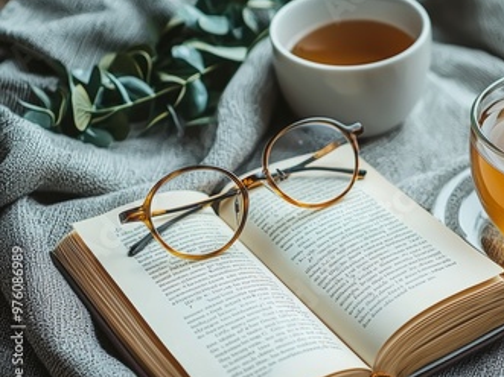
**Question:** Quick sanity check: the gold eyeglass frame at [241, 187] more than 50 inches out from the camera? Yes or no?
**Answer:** no

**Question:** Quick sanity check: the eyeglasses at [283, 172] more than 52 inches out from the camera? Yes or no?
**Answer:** no

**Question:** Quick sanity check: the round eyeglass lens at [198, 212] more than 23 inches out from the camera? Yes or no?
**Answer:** yes

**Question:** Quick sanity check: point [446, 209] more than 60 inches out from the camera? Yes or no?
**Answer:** no

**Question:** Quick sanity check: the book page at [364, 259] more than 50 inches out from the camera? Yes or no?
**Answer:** no

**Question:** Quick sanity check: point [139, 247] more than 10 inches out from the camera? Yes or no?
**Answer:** yes

